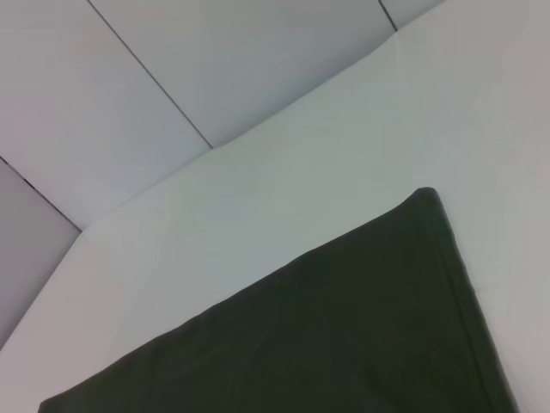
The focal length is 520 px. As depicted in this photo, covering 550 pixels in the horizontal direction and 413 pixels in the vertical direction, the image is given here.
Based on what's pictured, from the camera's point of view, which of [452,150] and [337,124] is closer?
[452,150]

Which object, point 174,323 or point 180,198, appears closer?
point 174,323

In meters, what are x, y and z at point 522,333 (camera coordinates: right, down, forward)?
(0.143, 0.074, 0.310)

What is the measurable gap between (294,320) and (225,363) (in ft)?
0.251

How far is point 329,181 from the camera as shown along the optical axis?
61.5cm

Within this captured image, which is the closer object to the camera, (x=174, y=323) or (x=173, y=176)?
(x=174, y=323)

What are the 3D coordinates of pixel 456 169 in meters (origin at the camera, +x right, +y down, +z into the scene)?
(0.160, -0.035, 0.474)

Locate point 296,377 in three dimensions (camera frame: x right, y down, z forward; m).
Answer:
(0.012, 0.130, 0.400)

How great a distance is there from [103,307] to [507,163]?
588mm

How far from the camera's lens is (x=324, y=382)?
37.7 cm

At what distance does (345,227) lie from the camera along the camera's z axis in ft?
1.697

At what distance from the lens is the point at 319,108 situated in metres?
0.824

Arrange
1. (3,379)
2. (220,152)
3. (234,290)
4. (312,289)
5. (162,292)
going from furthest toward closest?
1. (220,152)
2. (3,379)
3. (162,292)
4. (234,290)
5. (312,289)

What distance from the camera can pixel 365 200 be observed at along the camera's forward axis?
1.740 feet

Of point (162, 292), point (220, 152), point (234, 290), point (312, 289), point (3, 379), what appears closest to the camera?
point (312, 289)

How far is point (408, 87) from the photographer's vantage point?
0.674m

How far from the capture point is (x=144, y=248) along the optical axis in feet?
2.789

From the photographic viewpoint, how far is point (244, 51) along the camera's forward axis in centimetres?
89.6

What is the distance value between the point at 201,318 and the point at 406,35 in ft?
1.814

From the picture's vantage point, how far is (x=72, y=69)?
0.945 m

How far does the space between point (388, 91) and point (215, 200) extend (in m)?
0.305

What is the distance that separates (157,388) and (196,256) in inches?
8.29

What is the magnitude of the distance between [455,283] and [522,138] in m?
0.159
